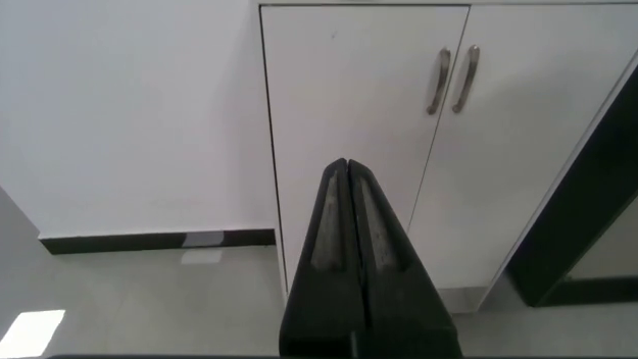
Can you tell how far the spot at (392,58) is from the camera?

0.312 metres

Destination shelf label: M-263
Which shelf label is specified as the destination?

M-263

What's the distance from my viewpoint to the spot at (203,66)?

0.477 metres

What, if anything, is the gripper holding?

Nothing

How far do you reckon the spot at (203,66) is from the spot at (273,312)?

0.473 metres

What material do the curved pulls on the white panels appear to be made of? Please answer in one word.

Metal

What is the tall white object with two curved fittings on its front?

It is a cabinet with two doors.

